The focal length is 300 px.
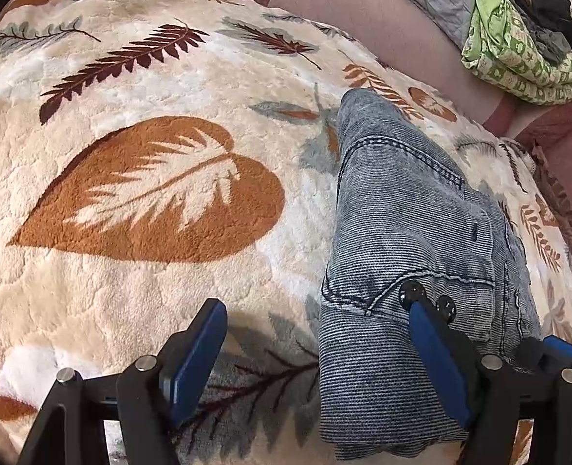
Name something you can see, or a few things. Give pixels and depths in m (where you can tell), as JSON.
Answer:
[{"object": "green patterned cloth", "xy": [512, 51], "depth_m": 0.394}, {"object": "leaf-patterned blanket", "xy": [122, 84], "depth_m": 0.185}, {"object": "grey-blue denim pants", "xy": [415, 241]}]

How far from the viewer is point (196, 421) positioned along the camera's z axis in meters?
0.10

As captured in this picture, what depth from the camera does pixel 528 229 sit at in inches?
14.48

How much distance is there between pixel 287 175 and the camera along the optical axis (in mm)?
203

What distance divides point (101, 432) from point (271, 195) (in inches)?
6.15

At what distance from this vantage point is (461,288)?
0.372ft

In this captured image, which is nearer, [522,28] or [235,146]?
[235,146]

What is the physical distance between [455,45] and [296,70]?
483 millimetres

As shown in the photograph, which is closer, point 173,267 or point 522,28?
point 173,267

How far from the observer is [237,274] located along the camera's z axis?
0.14 metres

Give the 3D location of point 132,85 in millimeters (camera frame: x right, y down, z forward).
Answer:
(-122, -111, 189)

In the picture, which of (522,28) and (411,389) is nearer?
(411,389)

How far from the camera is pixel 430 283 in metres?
0.11

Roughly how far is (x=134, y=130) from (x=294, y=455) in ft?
0.66

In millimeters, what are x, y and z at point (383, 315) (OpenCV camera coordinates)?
(37, 32, 107)

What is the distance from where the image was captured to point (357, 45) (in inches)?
19.31

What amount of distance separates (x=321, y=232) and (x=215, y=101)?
0.446 feet

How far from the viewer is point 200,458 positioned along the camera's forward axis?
94mm
